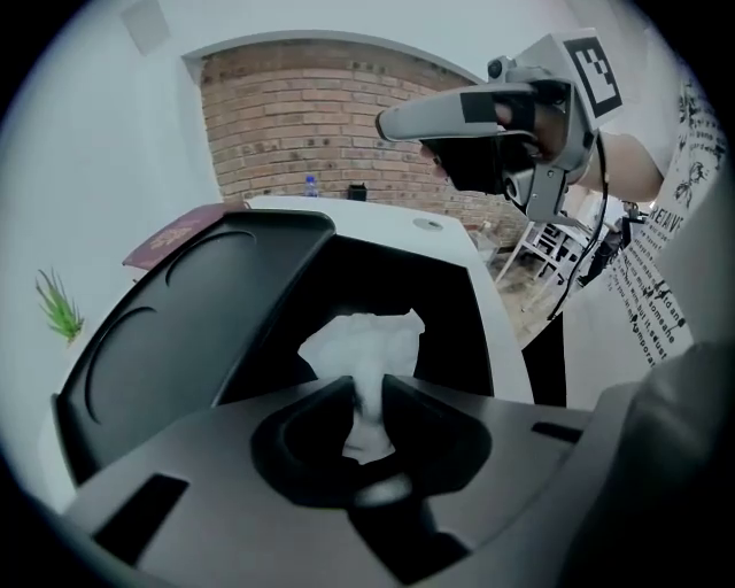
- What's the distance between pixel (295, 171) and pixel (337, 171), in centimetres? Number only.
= 25.6
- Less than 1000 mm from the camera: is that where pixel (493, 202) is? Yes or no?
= No.
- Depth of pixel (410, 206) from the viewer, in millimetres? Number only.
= 1301
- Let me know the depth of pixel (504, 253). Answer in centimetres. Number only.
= 184.1
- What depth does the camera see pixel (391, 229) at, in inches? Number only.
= 14.9
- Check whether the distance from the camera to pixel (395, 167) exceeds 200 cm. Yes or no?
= No.
